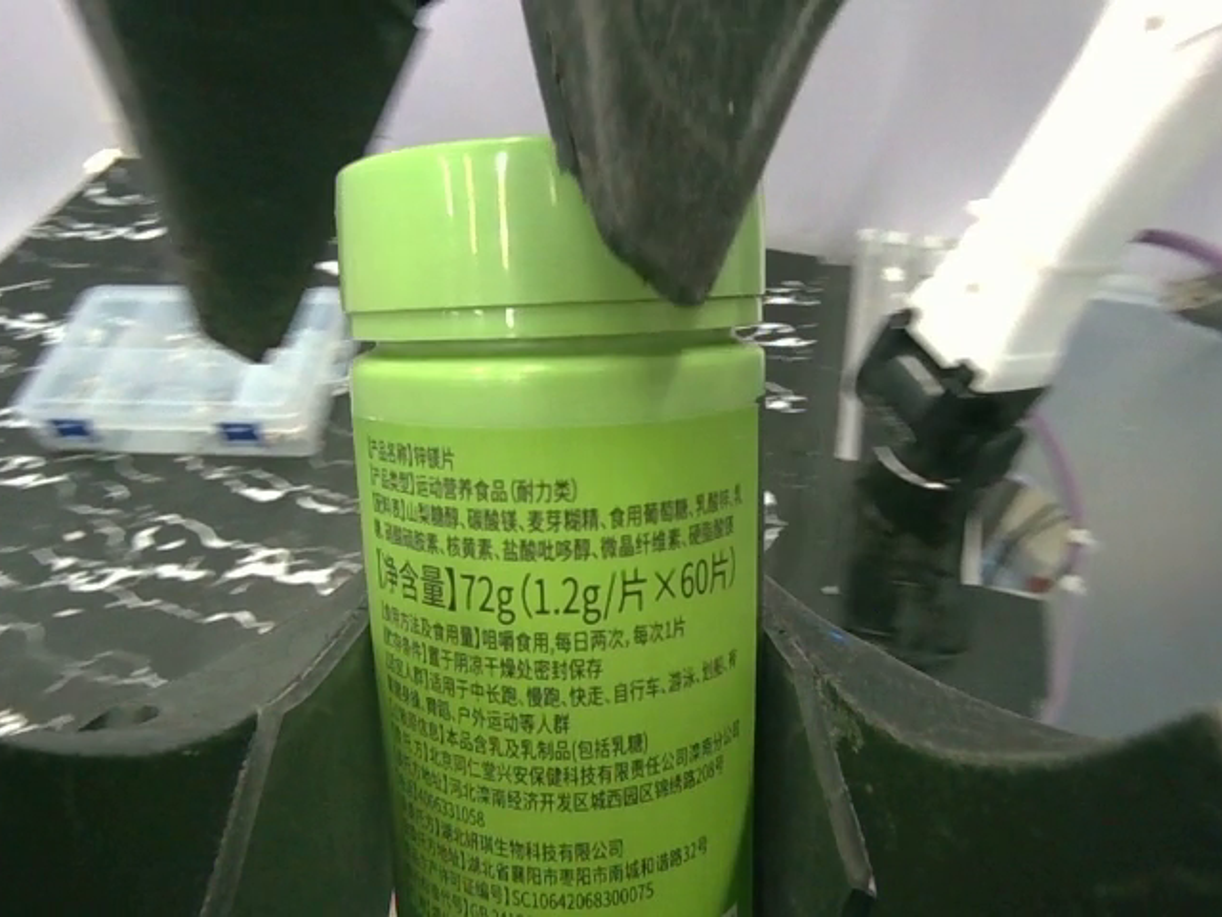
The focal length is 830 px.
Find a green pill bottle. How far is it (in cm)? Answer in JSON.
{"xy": [554, 396], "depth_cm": 7.8}
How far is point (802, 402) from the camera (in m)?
0.60
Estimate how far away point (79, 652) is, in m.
0.48
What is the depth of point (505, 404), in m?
0.08
